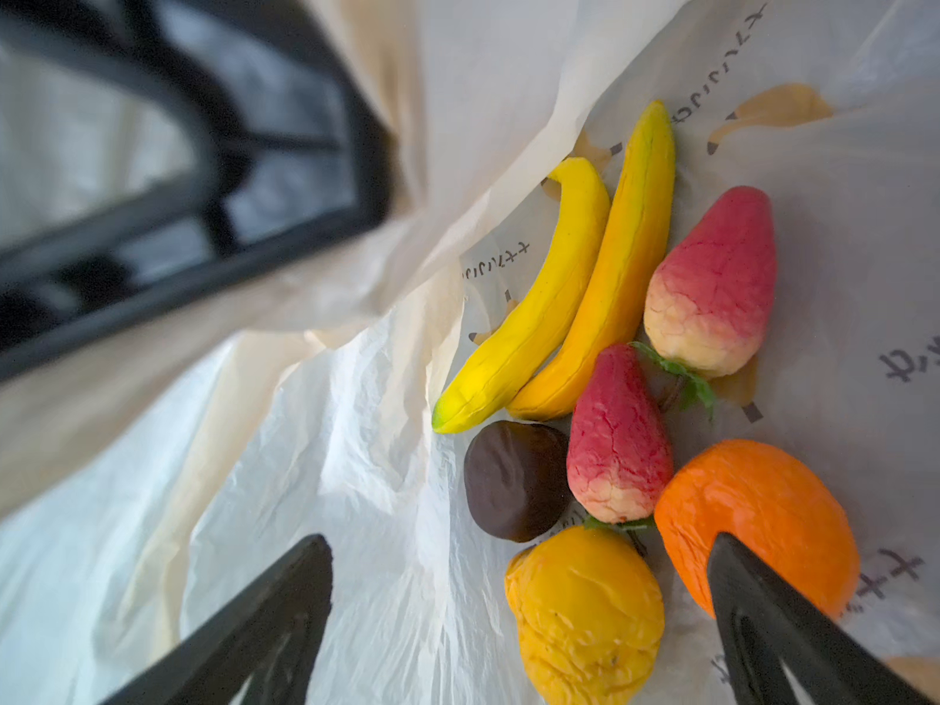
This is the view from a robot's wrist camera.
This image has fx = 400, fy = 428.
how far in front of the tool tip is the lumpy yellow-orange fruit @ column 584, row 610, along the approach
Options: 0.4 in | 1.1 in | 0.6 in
1.1 in
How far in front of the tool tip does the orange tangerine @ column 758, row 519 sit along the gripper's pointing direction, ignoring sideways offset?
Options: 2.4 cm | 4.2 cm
2.4 cm
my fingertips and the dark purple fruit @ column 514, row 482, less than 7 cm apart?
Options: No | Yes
No
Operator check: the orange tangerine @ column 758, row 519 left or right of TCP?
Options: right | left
right
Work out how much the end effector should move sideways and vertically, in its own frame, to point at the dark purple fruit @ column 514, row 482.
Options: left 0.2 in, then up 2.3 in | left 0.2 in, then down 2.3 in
left 0.2 in, then down 2.3 in
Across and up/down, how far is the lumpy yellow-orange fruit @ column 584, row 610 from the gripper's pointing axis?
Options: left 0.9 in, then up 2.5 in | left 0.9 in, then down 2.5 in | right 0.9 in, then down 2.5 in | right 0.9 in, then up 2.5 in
right 0.9 in, then down 2.5 in
